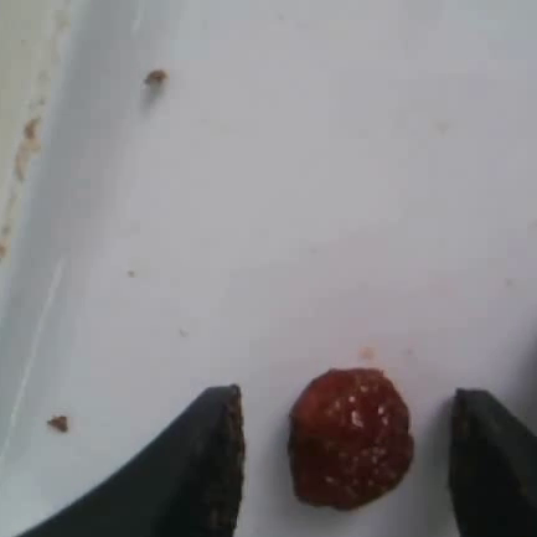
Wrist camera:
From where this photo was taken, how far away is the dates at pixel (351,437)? Somewhere near 111 mm.
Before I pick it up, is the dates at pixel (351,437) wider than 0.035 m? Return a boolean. false
